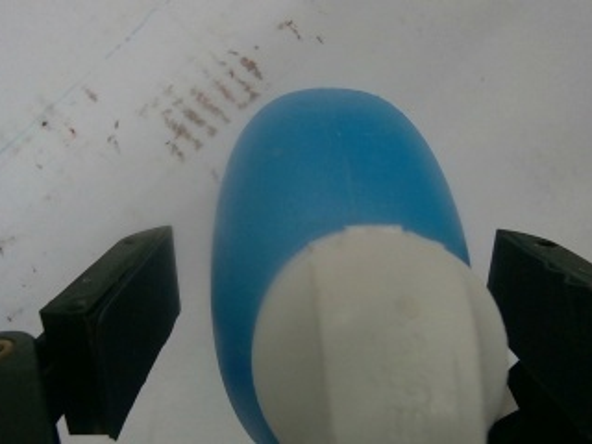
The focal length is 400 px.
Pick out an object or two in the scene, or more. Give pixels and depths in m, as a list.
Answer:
- white ribbed cap [380,341]: 0.043 m

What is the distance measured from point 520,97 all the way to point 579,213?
8.0 cm

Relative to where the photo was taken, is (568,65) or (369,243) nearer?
(369,243)

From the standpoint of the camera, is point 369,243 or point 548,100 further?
point 548,100

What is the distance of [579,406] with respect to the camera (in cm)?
7.2

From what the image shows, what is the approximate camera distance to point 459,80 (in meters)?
0.24

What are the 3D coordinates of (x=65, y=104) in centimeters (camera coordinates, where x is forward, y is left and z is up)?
(22.9, 13.4, 6.9)

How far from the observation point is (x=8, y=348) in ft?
0.20

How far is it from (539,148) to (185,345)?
0.24 metres

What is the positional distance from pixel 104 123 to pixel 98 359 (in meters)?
0.20

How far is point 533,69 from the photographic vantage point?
0.24 meters

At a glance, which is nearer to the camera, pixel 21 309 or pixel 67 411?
pixel 67 411

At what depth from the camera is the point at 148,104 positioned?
0.760 ft

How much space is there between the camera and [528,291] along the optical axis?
0.09 meters

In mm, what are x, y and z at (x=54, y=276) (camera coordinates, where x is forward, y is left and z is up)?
(229, 140, -32)

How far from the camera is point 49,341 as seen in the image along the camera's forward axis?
0.209ft

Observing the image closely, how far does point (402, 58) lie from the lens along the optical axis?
24.0 cm

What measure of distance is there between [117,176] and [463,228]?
207mm
